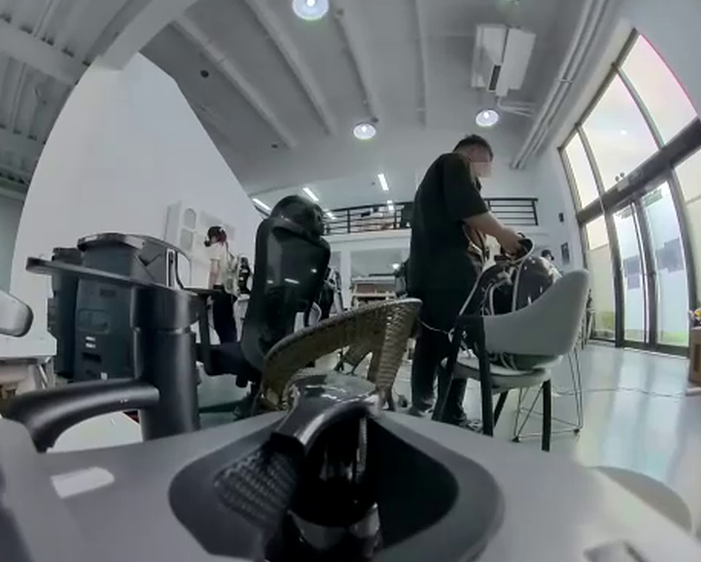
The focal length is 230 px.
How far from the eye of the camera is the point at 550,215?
14.088ft

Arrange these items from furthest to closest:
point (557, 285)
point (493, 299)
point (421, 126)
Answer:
point (421, 126)
point (493, 299)
point (557, 285)

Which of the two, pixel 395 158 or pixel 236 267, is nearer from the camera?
pixel 236 267

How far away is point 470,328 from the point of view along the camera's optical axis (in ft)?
2.355

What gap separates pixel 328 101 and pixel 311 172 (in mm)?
1964

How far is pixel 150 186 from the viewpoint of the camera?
79.30 inches

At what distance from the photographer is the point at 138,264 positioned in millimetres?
996

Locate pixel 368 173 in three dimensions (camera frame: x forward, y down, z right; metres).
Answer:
(6.105, -2.951, 0.487)

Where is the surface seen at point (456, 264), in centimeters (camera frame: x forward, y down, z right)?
(93.6, -7.5, 45.0)

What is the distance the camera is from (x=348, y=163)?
6.085m

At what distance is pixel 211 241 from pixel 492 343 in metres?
2.574

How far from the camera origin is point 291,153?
632.4 cm

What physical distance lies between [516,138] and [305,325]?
685.5cm

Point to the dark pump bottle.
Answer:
(320,541)

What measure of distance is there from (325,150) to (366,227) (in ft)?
8.205

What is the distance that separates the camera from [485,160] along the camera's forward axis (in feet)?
3.677

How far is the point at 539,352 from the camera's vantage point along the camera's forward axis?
57.3 centimetres
